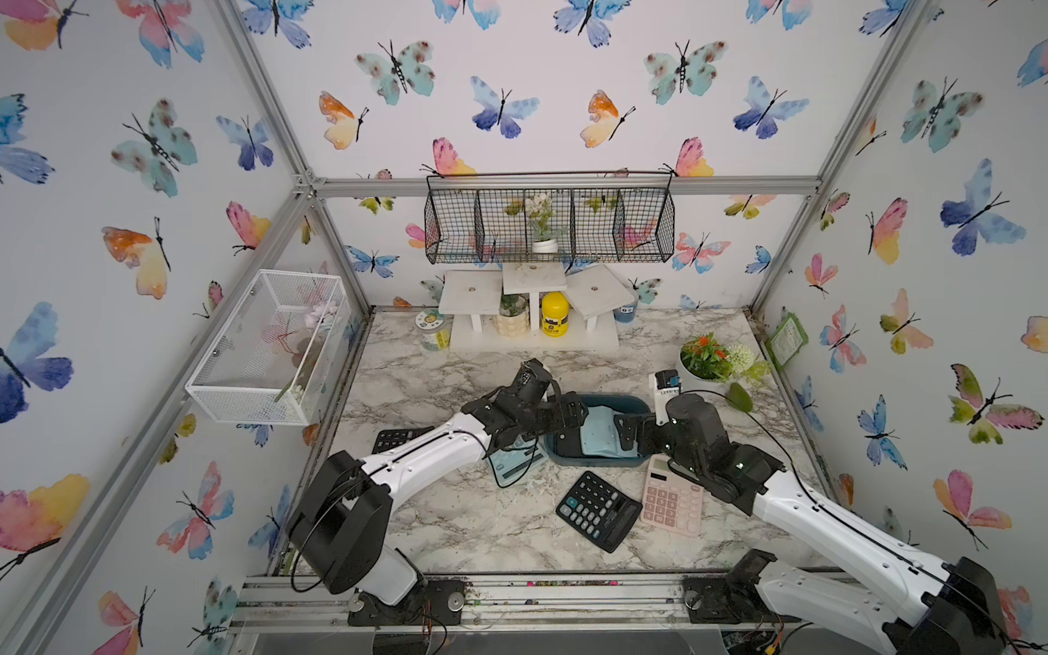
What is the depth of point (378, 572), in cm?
54.3
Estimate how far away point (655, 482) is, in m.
0.878
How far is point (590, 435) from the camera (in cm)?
91.8
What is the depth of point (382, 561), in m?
0.537
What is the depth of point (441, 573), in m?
0.790
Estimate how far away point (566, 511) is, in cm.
84.6
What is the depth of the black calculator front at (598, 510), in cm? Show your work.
Actual size ≈ 11.6 cm
Edge pixels: (582, 534), (613, 485)
Size in pixels = √((613 − 582)² + (534 − 485)²) = 58 px
Focal length ≈ 410 px
Distance from the camera = focal length × actual size / size in pixels = 410 × 11.6 / 58 = 82.0 cm
